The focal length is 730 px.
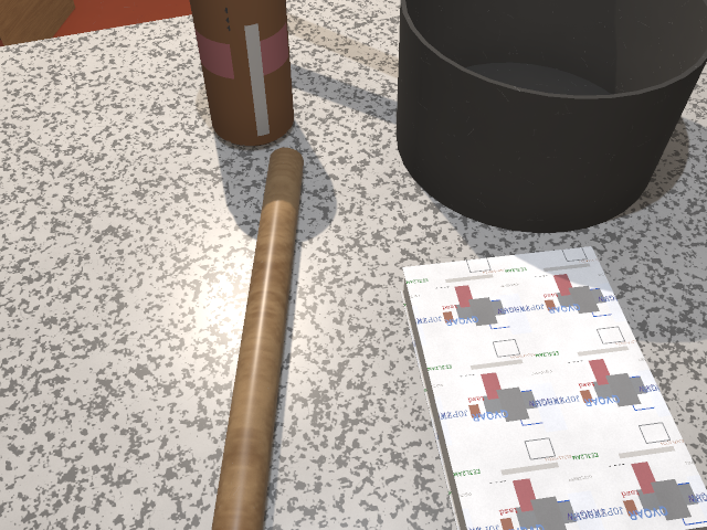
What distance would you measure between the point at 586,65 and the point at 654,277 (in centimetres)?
20.9

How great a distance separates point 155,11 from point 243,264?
1.492 m

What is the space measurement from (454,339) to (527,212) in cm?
11.9

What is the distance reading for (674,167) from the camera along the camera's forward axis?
543mm

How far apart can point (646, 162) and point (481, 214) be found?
11.1 centimetres

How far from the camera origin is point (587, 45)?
0.585 metres

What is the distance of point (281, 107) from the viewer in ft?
1.751

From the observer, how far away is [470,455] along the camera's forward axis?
0.370 m

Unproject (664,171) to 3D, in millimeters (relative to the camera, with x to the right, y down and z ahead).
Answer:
(229, -69, 539)

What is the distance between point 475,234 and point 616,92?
0.194m

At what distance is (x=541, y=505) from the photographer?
0.354m

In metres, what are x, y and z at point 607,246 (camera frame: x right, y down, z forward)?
(0.170, -0.012, 0.492)

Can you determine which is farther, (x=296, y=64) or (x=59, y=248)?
(x=296, y=64)

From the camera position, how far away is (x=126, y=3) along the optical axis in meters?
1.798

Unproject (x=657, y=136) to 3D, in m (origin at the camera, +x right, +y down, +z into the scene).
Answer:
(0.190, -0.080, 0.458)

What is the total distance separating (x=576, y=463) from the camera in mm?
368

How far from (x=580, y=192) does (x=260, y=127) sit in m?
0.230

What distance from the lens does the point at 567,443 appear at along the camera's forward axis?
1.229 ft

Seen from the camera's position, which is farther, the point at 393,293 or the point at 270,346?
the point at 393,293

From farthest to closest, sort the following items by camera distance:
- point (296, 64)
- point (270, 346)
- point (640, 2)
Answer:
1. point (296, 64)
2. point (640, 2)
3. point (270, 346)

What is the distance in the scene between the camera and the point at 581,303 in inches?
17.00

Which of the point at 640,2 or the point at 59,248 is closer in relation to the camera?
the point at 59,248

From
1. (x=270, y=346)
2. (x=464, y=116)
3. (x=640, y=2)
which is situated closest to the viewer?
(x=270, y=346)
